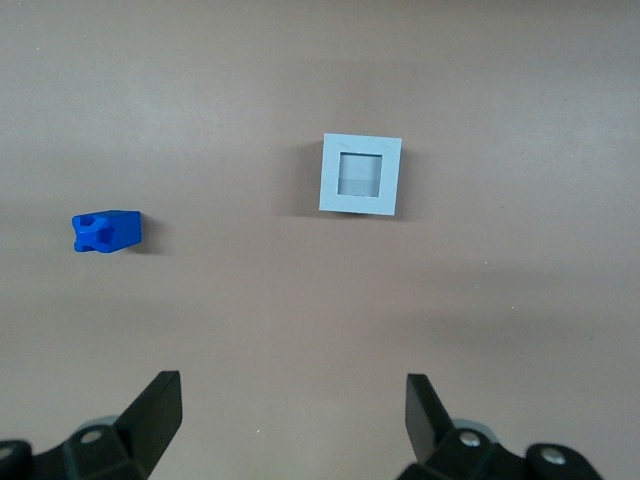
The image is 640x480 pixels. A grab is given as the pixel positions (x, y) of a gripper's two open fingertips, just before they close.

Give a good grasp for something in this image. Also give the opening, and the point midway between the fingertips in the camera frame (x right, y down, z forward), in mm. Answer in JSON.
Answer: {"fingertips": [[100, 206], [112, 256]], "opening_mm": 65, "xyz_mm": [-282, -11, 495]}

